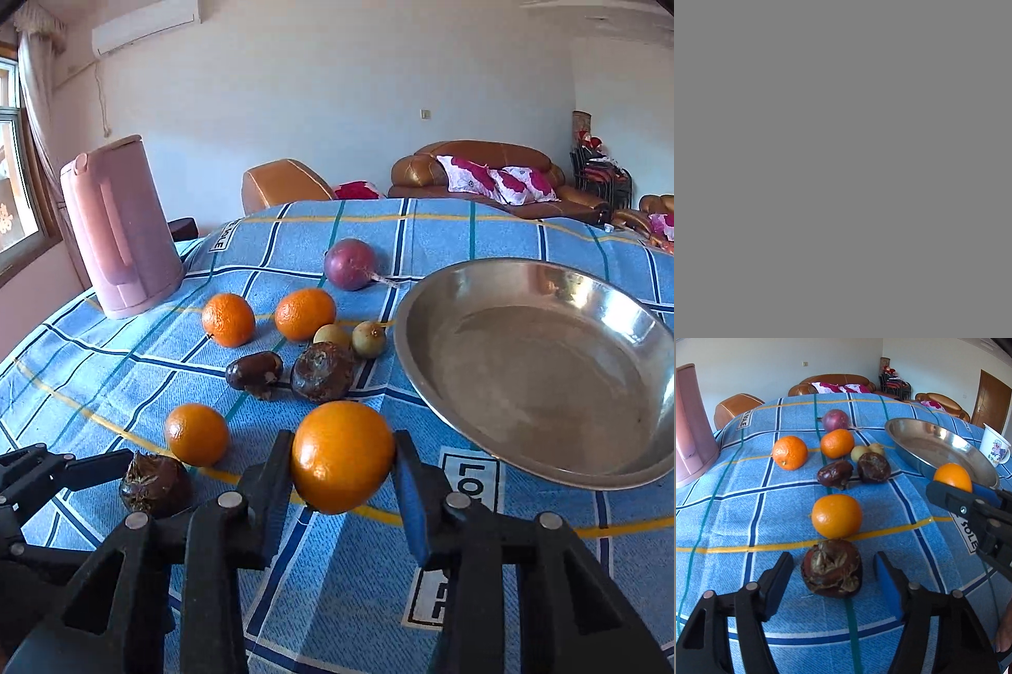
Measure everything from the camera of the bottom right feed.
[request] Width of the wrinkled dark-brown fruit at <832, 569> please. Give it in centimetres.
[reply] Around 4.1 centimetres
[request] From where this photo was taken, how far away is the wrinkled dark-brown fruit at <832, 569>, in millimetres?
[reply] Around 95 millimetres
